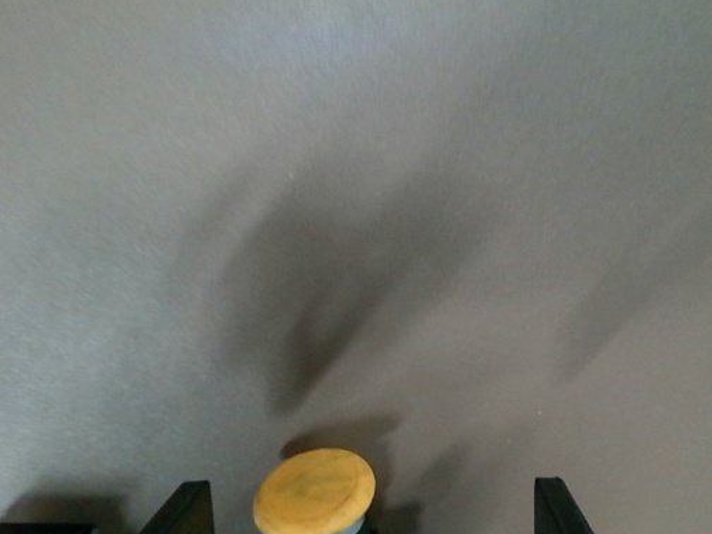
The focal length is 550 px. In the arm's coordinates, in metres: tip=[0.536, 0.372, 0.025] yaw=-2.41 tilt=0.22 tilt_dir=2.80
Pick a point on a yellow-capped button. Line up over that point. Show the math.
Yellow-capped button: at (317, 493)
Going straight down, the gripper lands at: (371, 457)
Error right in the image ≈ -0.018 m
Error up in the image ≈ -0.007 m
Image right, in the arm's axes = (cos(yaw), sin(yaw)) = (cos(-2.41), sin(-2.41)) = (-0.744, -0.668)
Image up, in the arm's axes = (-sin(yaw), cos(yaw)) = (0.668, -0.744)
Move = error right × image right + error up × image up = -0.018 × (-0.744, -0.668) + (-0.007) × (0.668, -0.744) = (0.009, 0.017) m
Goal = tip + move = (0.536, 0.372) + (0.009, 0.017) = (0.545, 0.389) m
Length of the move = √(0.009² + 0.017²) = 0.019 m
Lined up before the move (within 0.02 m)? 0.019 < 0.02, so yes
